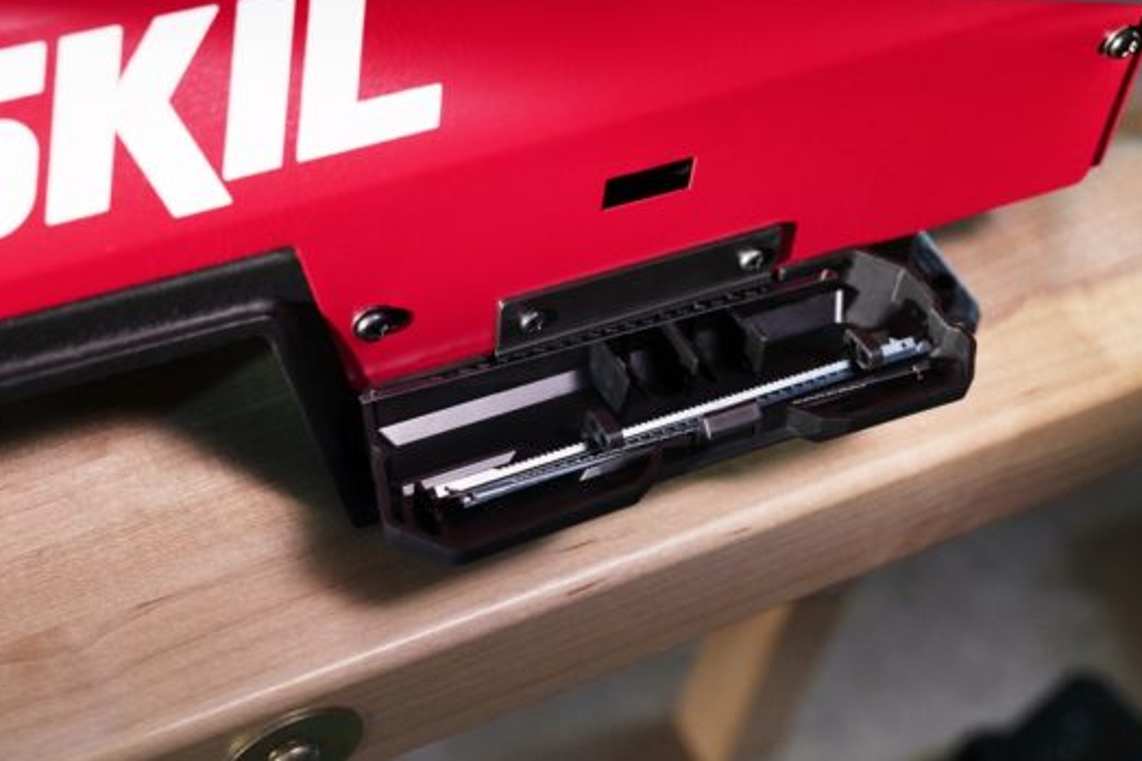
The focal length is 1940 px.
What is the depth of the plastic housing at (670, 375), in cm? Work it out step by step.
Endpoints: (371, 469), (957, 276)
True span ≈ 14.1 cm
Apparent span = √((957 - 371)² + (469 - 276)²) = 617 px
Distance = focal length × true span / apparent span = 1940 × 14.1 / 617 = 44.3 cm
